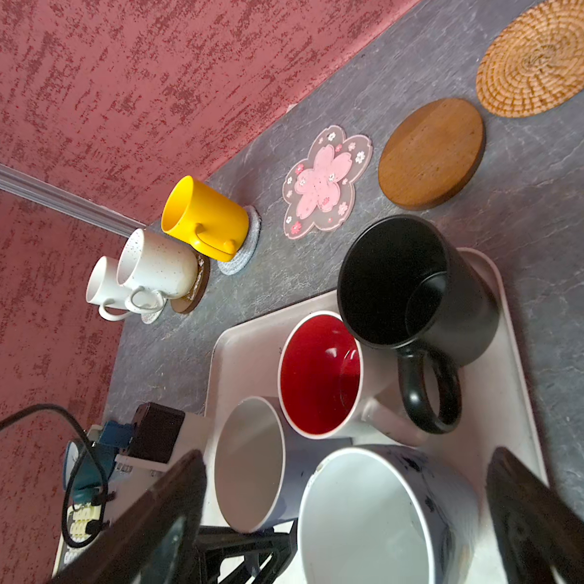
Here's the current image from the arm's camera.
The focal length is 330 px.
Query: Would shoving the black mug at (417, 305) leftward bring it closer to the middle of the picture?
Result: yes
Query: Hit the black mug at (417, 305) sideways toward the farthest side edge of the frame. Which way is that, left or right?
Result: left
